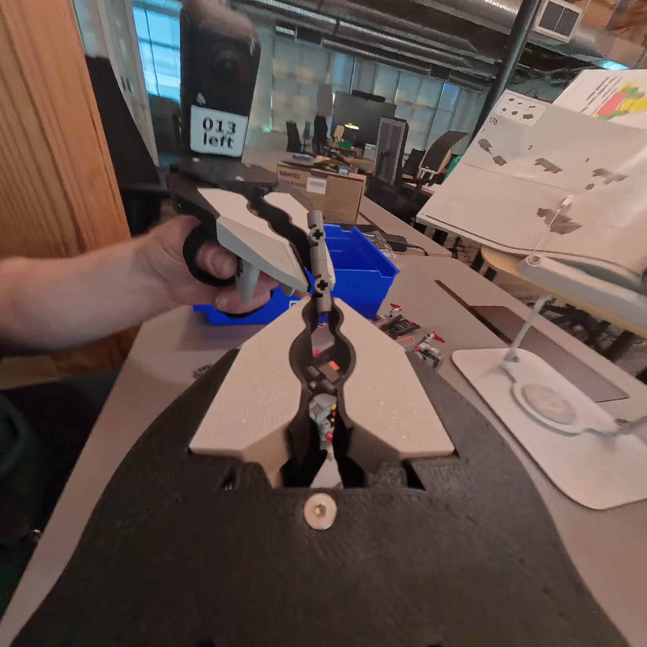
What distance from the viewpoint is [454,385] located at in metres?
0.375

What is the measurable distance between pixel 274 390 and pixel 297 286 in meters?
0.069

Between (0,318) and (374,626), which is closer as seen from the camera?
(374,626)

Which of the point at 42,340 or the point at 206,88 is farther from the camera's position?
the point at 42,340

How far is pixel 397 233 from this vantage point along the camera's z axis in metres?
0.951

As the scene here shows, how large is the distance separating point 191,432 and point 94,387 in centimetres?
40.2

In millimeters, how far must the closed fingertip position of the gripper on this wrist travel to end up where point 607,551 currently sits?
332

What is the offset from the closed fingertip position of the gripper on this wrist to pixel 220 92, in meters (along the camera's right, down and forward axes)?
(-0.069, -0.138, 0.027)

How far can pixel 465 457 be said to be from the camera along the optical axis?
62 mm

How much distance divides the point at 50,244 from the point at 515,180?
2.476ft

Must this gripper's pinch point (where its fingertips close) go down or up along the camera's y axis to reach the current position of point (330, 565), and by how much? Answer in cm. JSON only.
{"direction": "down", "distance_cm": 5.3}

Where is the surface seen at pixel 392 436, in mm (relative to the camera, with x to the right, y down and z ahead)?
(17, 28, 67)

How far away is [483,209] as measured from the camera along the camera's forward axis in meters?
0.353

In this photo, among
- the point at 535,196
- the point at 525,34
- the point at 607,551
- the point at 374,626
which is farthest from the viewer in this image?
the point at 525,34

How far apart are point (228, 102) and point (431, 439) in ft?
0.772

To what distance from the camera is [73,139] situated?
1.477 ft

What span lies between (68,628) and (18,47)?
0.629 meters

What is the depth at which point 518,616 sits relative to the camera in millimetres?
39

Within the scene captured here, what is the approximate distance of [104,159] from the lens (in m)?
0.536

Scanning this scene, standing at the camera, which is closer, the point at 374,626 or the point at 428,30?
the point at 374,626

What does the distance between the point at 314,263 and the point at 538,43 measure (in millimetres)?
6612

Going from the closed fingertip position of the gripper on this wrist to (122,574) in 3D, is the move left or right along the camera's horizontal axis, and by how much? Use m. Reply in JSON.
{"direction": "left", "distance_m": 0.032}

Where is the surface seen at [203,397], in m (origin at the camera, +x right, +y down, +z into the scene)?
(-0.034, 0.021, 0.076)

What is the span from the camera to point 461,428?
0.225ft

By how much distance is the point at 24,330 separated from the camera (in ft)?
0.875

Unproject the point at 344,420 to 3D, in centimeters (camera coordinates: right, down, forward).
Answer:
(0.6, 2.5, 7.1)

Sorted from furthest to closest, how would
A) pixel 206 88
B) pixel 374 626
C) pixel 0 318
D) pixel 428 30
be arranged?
pixel 428 30 > pixel 0 318 > pixel 206 88 > pixel 374 626
